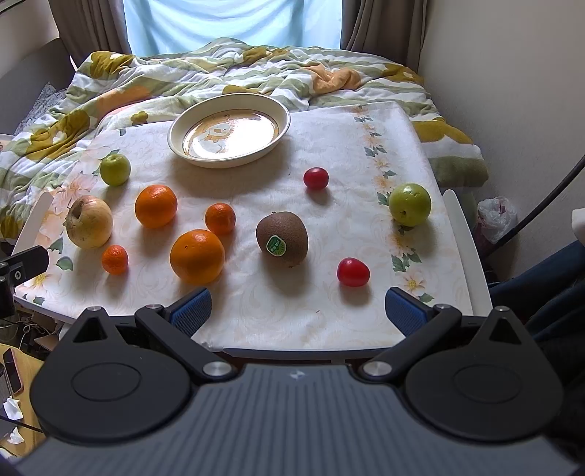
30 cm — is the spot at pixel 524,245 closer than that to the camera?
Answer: no
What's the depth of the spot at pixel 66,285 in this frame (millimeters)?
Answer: 265 mm
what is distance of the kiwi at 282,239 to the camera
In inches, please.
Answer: 10.7 in
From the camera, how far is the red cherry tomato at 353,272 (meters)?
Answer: 0.270 m
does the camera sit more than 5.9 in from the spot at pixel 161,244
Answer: yes
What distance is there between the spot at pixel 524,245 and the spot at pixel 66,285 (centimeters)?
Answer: 106.3 cm
